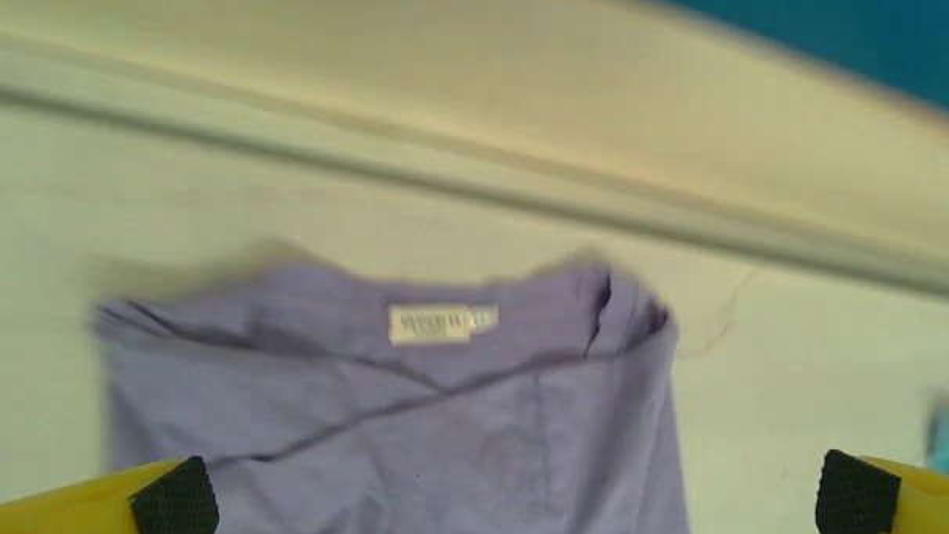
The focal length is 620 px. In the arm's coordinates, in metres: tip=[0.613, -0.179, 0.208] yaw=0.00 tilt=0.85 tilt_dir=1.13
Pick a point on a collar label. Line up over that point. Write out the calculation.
Collar label: at (442, 323)
Spot straight below the gripper: (314, 464)
Gap right in the image ≈ 0.055 m
Gap up in the image ≈ 0.065 m
Image right, in the arm's axes = (cos(yaw), sin(yaw)) = (cos(0.00), sin(0.00)) = (1.000, 0.000)
Image up, in the arm's axes = (-sin(yaw), cos(yaw)) = (0.000, 1.000)
Move = gap right × image right + gap up × image up = 0.055 × (1.000, 0.000) + 0.065 × (0.000, 1.000) = (0.055, 0.065) m
Target = tip + move = (0.613, -0.179) + (0.055, 0.065) = (0.668, -0.114) m
Length of the move = √(0.055² + 0.065²) = 0.085 m
Lined up to begin with (within 0.02 m)? 0.085 ≥ 0.02, so no
